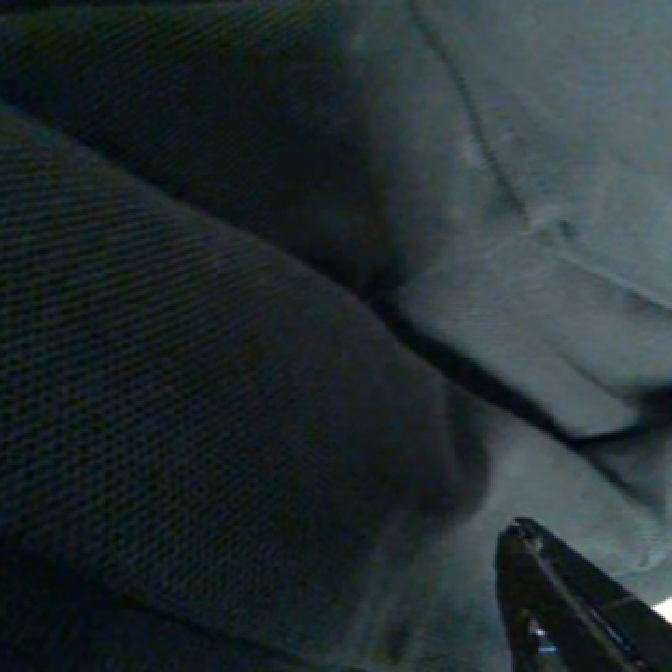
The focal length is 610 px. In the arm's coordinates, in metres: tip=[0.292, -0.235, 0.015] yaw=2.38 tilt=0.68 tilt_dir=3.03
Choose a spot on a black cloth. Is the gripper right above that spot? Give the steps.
Black cloth: at (590, 271)
Going straight down, the gripper lands at: (270, 508)
Gap right in the picture ≈ 0.088 m
Gap up in the picture ≈ 0.047 m
Picture right, in the arm's axes = (cos(yaw), sin(yaw)) = (cos(2.38), sin(2.38)) = (-0.724, 0.690)
Picture up, in the arm's axes = (-sin(yaw), cos(yaw)) = (-0.690, -0.724)
Move = gap right · picture right + gap up · picture up = 0.088 · (-0.724, 0.690) + 0.047 · (-0.690, -0.724) = (-0.096, 0.027) m
Goal = tip + move = (0.292, -0.235) + (-0.096, 0.027) = (0.196, -0.208) m
Distance to move = √((-0.096)² + 0.027²) = 0.100 m
Lined up (within 0.02 m)? 0.100 ≥ 0.02, so no
